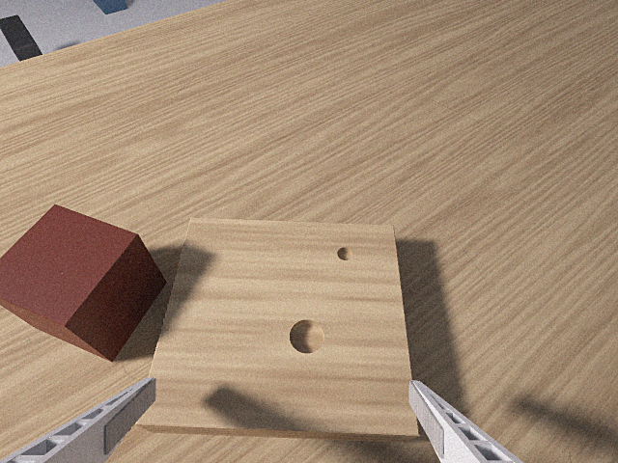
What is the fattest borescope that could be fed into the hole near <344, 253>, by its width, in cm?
0.8 cm
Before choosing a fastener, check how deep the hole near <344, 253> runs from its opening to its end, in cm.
0.4 cm
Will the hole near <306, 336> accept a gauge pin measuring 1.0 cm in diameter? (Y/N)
Y
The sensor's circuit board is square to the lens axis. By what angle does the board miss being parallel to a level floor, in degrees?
35 degrees
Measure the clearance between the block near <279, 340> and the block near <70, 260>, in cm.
1.2 cm
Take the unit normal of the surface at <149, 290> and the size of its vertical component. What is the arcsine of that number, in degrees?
0 degrees
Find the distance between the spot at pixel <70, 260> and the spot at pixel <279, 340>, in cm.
10.1 cm
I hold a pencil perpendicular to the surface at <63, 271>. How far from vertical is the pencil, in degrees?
0 degrees
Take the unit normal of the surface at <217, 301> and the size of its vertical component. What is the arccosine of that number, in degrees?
0 degrees
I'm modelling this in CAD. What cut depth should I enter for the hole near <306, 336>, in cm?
0.6 cm
